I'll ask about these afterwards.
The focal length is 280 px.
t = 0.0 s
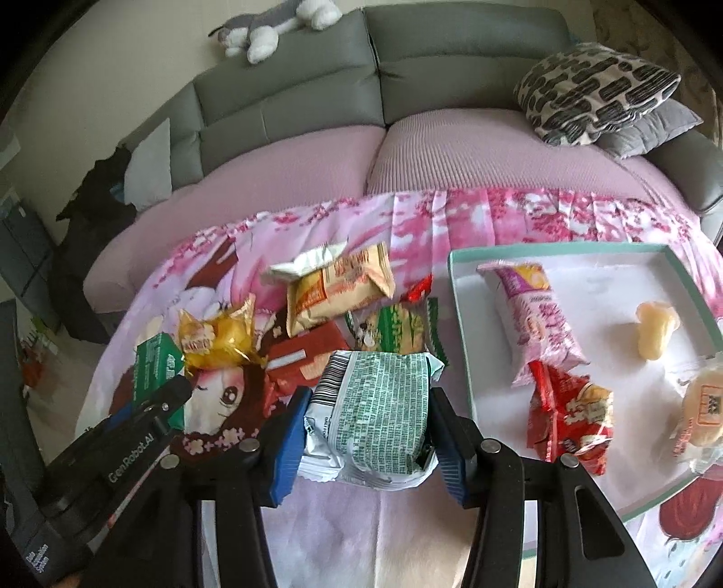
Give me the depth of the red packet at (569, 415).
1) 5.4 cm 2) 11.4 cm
2) 11.4 cm

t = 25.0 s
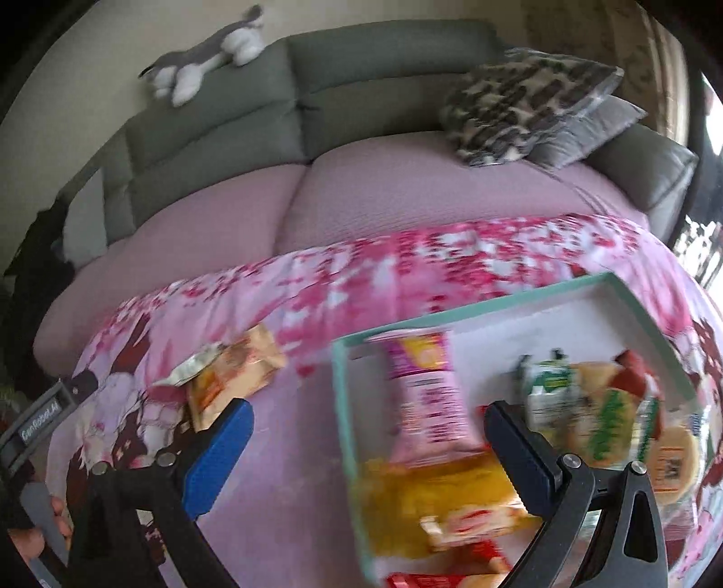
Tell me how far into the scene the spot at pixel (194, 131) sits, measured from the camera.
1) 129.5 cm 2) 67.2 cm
2) 67.2 cm

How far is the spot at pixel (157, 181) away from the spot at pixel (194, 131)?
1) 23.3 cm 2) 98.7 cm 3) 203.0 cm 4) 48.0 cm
1) 23.3 cm

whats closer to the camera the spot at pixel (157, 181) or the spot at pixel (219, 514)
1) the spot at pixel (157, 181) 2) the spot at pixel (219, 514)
2) the spot at pixel (219, 514)

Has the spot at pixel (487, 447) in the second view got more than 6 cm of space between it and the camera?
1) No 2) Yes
2) Yes

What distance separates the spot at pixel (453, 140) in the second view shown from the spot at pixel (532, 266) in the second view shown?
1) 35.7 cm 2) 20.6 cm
1) 35.7 cm

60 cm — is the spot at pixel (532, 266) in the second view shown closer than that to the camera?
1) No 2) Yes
2) Yes

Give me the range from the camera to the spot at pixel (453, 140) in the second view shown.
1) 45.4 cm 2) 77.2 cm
1) 45.4 cm

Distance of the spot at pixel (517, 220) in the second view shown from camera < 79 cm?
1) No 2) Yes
2) Yes

